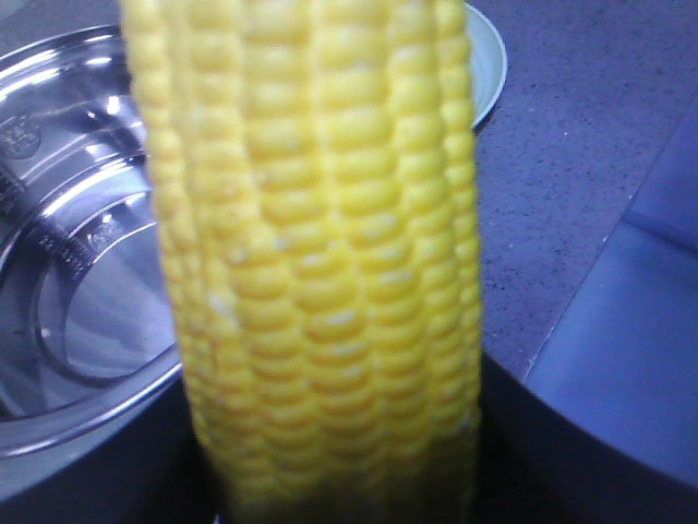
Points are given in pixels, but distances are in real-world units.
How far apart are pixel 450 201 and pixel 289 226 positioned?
0.076 ft

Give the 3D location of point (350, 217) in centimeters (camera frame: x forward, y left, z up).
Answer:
(7.0, -0.2, 0.3)

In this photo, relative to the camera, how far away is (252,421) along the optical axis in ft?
0.255

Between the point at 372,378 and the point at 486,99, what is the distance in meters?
0.381

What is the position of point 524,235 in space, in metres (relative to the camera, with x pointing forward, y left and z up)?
(0.340, -0.119, 0.002)

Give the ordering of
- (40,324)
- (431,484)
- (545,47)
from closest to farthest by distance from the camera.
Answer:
(431,484) < (40,324) < (545,47)

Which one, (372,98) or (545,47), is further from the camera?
(545,47)

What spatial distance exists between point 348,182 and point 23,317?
0.309m

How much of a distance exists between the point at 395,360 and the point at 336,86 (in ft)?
0.125

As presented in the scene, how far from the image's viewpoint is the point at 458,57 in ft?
0.236

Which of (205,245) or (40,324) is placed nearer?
(205,245)

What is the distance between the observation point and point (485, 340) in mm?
306

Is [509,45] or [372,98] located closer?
[372,98]

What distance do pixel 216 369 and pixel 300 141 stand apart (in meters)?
0.035

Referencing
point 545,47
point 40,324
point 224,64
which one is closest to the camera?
point 224,64

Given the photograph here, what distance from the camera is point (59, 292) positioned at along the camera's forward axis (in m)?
0.329

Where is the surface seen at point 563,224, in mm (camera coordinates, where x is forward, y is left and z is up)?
(341, -144, 9)

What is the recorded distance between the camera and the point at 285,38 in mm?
63

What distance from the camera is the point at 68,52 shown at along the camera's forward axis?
0.322m

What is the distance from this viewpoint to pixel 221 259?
71 mm

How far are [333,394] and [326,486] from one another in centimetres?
1.6

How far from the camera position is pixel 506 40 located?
1.510ft

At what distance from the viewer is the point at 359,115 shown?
6.7 centimetres
